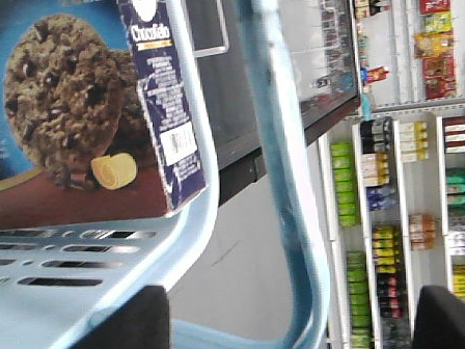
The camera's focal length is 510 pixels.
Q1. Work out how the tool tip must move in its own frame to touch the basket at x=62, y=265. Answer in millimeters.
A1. Left 126 millimeters, down 69 millimeters, forward 148 millimeters

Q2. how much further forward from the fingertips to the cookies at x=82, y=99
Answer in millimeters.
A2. Around 144 millimeters

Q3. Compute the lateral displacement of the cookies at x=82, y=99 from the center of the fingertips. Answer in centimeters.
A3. Left 9.9 centimeters

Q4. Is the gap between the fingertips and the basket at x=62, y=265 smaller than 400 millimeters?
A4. Yes

